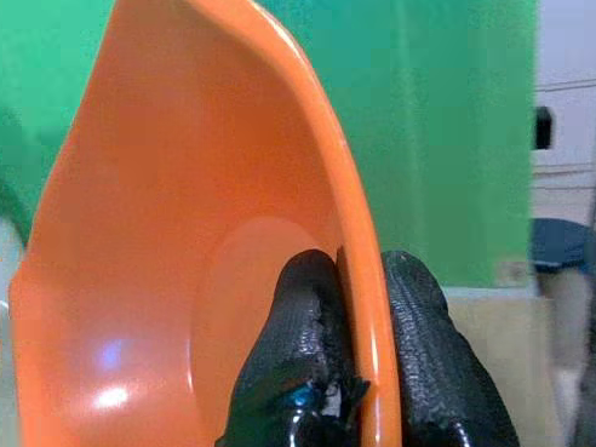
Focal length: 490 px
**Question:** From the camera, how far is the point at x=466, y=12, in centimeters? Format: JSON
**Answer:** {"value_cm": 32.7}

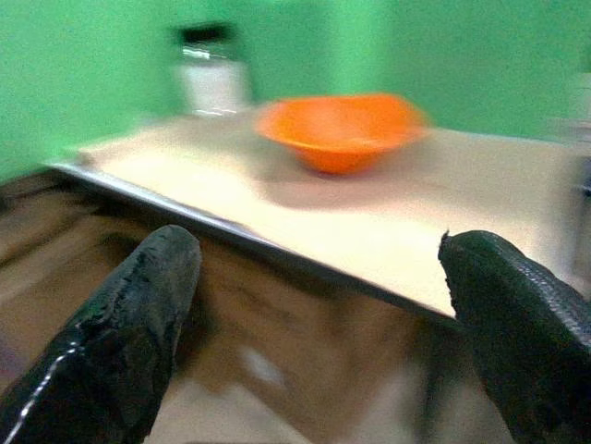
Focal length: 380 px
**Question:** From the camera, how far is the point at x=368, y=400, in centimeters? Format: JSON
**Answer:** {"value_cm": 85.1}

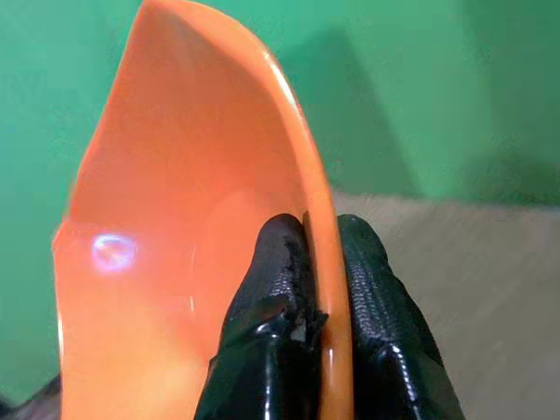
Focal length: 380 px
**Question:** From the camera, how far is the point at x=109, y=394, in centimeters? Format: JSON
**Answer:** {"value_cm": 18.4}

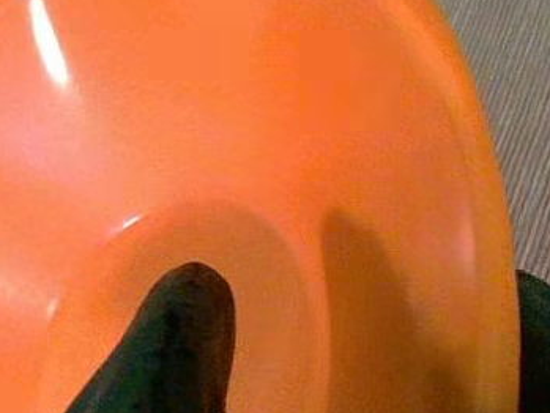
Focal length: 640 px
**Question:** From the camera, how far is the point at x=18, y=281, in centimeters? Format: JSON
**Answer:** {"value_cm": 18.3}

